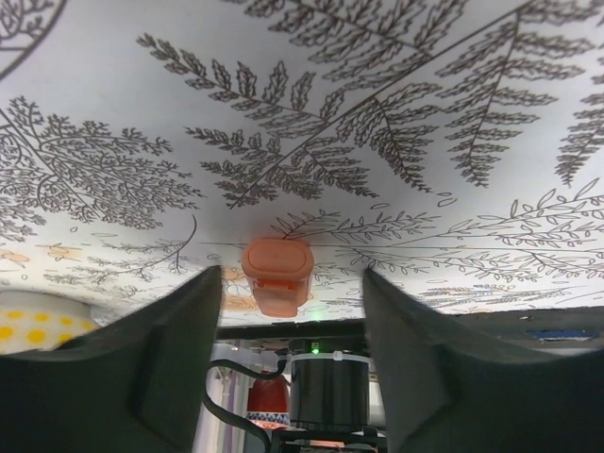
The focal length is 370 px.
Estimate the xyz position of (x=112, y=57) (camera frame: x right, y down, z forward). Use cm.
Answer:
(-2.9, -2.8, 5.9)

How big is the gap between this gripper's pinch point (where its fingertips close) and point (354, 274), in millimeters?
26

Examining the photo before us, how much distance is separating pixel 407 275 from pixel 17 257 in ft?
0.55

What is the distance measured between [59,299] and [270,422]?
1.943ft

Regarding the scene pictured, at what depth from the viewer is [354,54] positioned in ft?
0.18

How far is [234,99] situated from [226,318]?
21.1 cm

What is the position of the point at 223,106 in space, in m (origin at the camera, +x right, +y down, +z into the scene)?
(-0.013, -0.023, 0.068)

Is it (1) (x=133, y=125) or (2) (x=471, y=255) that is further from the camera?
(2) (x=471, y=255)

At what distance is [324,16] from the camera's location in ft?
0.17

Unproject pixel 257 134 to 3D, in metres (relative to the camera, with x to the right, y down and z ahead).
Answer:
(-0.008, -0.019, 0.075)

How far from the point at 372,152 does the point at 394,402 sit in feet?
0.21

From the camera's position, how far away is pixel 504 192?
8.8cm

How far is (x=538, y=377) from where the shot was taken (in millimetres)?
45

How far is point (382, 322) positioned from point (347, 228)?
0.03m

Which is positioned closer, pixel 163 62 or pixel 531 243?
pixel 163 62

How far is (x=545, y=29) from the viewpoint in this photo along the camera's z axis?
0.166 feet

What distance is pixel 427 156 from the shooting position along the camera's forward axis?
78 millimetres

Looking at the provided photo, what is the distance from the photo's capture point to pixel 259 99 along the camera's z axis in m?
0.07

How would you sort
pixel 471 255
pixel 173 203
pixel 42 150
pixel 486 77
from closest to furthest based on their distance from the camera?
1. pixel 486 77
2. pixel 42 150
3. pixel 173 203
4. pixel 471 255

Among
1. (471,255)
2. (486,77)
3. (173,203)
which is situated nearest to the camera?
(486,77)

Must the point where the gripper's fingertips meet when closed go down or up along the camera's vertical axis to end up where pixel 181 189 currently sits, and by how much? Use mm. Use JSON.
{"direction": "up", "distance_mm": 29}

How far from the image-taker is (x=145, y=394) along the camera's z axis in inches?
2.83

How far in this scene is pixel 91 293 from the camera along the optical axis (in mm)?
212

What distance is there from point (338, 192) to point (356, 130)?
24 millimetres

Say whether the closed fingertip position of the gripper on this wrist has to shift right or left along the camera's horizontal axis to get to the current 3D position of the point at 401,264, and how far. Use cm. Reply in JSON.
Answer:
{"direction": "right", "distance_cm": 4.1}

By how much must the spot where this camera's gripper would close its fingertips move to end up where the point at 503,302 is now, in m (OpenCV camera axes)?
(0.102, 0.017, 0.028)

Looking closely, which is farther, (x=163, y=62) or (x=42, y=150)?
(x=42, y=150)
